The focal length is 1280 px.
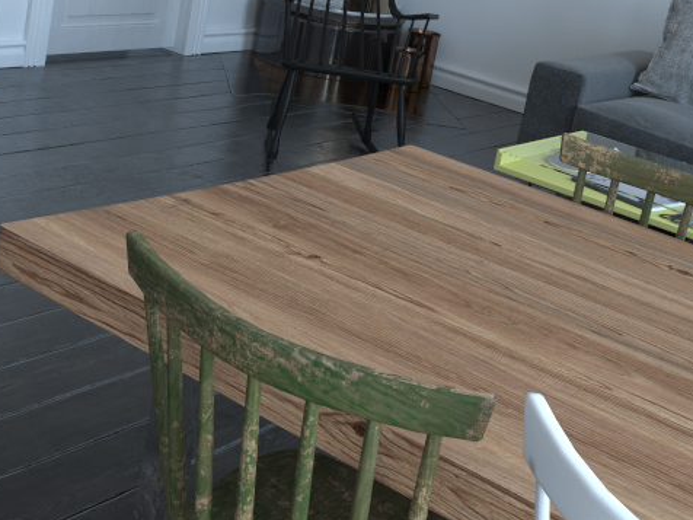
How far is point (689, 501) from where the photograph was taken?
4.43ft

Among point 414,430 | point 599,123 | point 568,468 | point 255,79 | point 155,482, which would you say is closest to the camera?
point 568,468

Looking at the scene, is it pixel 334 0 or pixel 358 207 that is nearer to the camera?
pixel 358 207

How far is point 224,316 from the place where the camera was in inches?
51.4

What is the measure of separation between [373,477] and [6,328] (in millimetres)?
1948

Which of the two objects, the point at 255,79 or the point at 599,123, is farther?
the point at 255,79

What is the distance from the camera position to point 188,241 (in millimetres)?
1764

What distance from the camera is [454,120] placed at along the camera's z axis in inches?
238

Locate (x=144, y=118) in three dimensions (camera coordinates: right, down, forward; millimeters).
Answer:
(-799, -554, 5036)

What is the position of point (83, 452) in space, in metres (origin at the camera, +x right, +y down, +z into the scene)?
(-0.52, 0.38, 2.62)

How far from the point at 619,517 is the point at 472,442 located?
305mm

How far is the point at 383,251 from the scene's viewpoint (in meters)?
1.89

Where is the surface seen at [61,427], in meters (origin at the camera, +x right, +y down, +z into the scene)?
(-0.58, 0.34, 2.69)

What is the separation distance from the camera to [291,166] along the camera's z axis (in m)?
4.80

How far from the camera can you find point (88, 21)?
228 inches

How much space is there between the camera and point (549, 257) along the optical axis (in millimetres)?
2009

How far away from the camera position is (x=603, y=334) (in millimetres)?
1748

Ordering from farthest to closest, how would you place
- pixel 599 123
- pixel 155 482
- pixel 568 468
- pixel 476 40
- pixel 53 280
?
pixel 476 40 > pixel 599 123 > pixel 155 482 > pixel 53 280 > pixel 568 468

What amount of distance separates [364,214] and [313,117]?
11.8ft

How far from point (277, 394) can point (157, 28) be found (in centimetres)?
498

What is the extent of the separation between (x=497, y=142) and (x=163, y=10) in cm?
176

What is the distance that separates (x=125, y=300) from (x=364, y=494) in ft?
1.38

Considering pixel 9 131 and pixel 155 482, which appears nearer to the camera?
pixel 155 482
